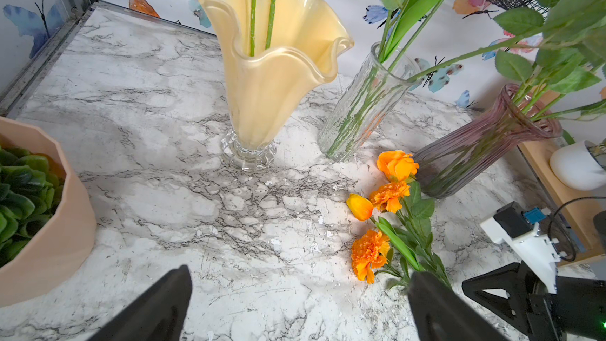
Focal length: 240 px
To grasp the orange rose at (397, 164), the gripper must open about 0.058 m.
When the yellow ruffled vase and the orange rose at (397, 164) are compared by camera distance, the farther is the orange rose.
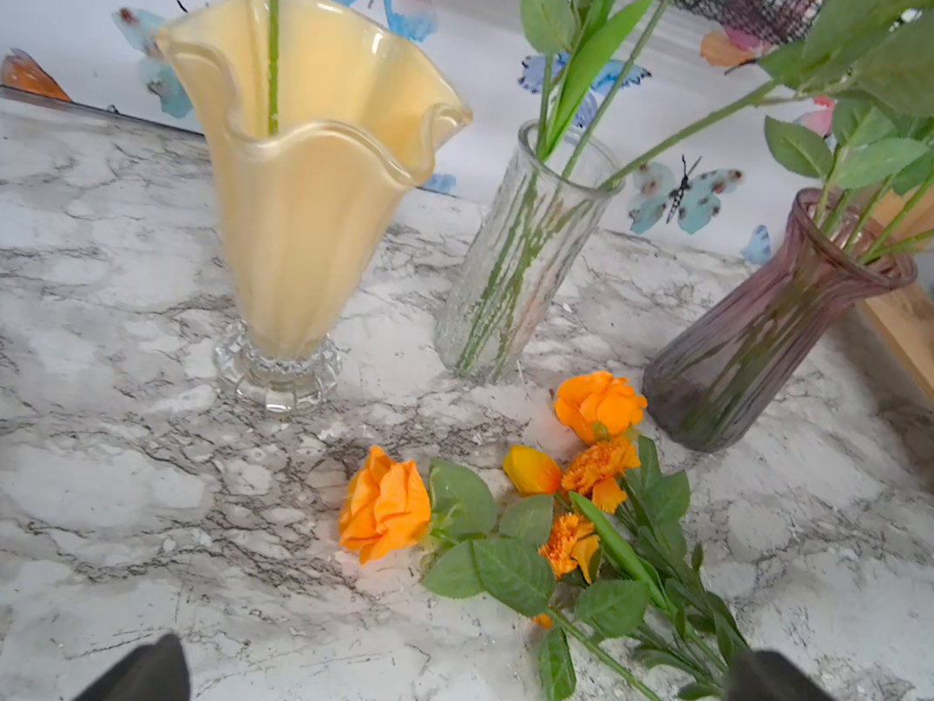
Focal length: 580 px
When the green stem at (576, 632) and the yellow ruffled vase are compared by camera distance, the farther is the green stem.
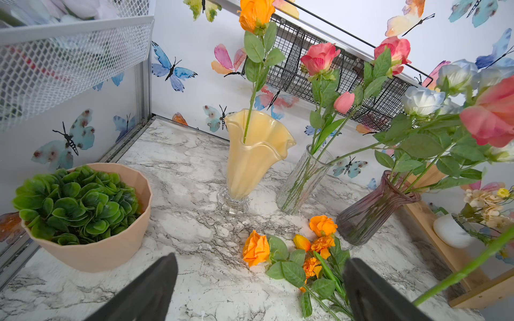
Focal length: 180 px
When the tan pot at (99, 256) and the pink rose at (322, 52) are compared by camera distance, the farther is the pink rose.
